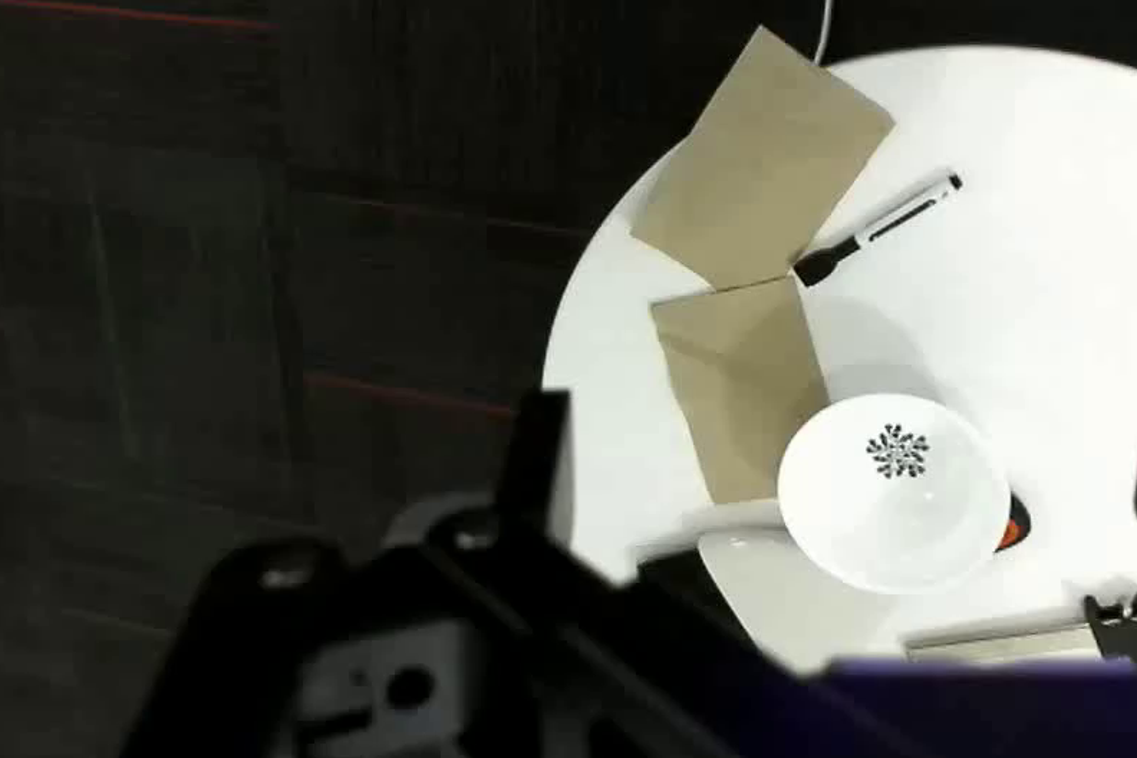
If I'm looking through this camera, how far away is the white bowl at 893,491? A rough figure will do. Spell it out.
seven hundred twenty-seven millimetres
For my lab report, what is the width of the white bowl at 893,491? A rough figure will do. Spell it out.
one hundred forty millimetres
